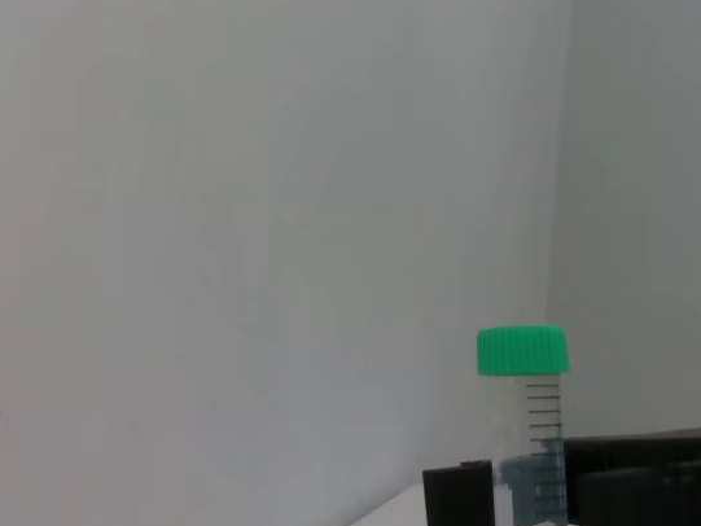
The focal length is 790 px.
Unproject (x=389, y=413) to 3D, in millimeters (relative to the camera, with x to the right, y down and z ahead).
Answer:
(36, 141, 735)

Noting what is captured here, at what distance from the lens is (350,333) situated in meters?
0.666

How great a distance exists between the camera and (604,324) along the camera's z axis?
1.036 metres

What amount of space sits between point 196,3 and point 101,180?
13.0 centimetres

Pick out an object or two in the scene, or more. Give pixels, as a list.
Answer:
- held tube (529, 461)

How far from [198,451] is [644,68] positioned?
0.768 metres

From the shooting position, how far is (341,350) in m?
0.656

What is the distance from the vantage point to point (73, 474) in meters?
0.436

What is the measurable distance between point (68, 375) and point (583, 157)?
0.790 meters

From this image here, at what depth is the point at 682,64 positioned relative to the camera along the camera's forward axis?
3.225 ft

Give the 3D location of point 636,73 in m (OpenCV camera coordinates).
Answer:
(0.360, -0.239, 1.008)

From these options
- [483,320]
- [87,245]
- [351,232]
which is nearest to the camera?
[87,245]

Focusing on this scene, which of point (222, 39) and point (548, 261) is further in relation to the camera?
point (548, 261)

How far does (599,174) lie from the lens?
1.032 m

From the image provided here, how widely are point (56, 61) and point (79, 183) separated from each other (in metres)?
0.063

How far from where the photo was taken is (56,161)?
41.0 cm

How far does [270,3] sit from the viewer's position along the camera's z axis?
0.541 metres
